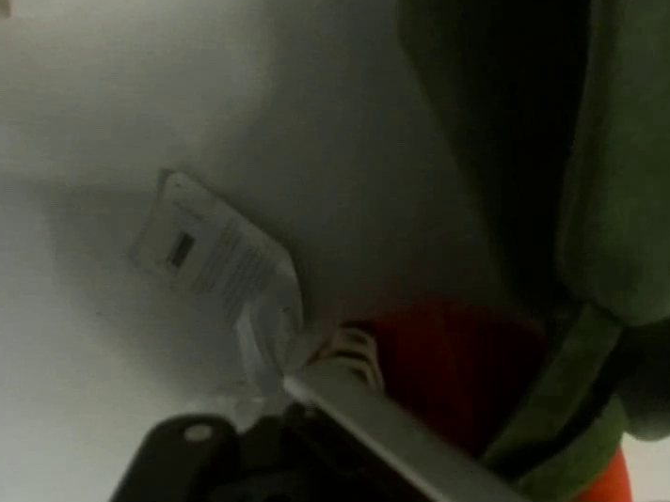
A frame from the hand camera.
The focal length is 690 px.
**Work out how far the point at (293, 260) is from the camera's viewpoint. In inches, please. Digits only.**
7.6

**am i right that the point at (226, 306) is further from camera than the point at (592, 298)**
Yes.

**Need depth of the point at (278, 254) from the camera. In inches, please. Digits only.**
7.6

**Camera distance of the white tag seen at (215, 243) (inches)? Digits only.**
7.9

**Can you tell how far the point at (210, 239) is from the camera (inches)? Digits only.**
7.9

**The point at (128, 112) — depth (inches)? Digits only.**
7.9

